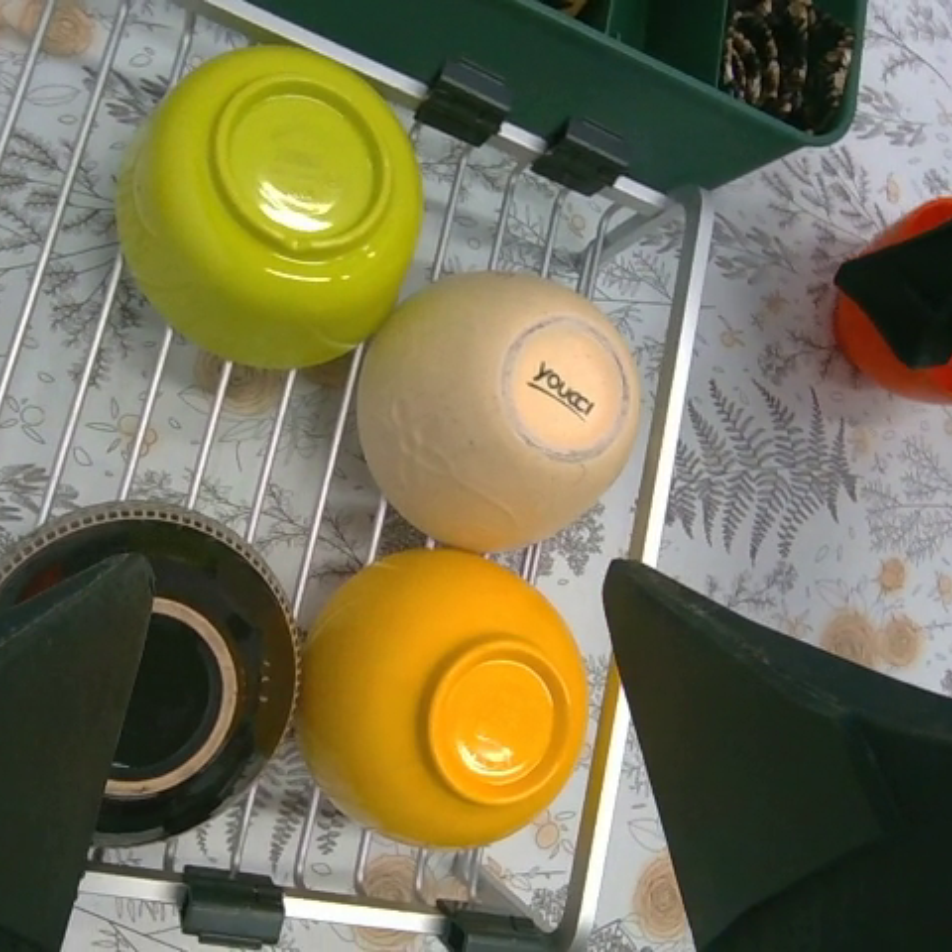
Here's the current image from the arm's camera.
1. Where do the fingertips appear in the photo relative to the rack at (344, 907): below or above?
above
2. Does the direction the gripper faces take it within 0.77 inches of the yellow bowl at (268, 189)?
no
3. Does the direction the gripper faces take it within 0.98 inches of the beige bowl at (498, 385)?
no
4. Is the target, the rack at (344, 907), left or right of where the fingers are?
left
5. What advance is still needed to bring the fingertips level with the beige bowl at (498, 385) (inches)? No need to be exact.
approximately 4 inches
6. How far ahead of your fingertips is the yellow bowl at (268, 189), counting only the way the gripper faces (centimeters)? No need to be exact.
approximately 15 centimeters
